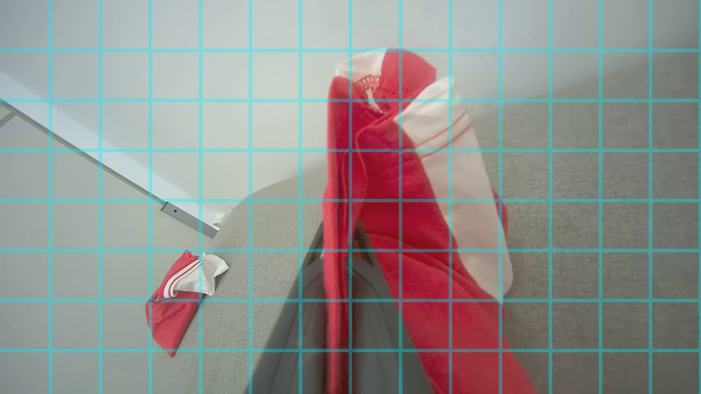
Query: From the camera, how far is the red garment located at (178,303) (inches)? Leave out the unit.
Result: 16.3
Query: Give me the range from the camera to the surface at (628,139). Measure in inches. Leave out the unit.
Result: 8.0
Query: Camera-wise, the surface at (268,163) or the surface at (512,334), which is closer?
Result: surface at (512,334)
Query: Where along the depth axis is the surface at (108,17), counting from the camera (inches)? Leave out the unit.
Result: 19.6
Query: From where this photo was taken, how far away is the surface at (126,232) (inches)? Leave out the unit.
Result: 35.2
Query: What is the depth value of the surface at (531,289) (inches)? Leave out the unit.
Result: 6.9
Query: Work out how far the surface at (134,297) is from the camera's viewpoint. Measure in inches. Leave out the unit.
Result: 34.4
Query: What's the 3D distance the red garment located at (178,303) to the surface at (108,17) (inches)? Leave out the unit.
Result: 22.1
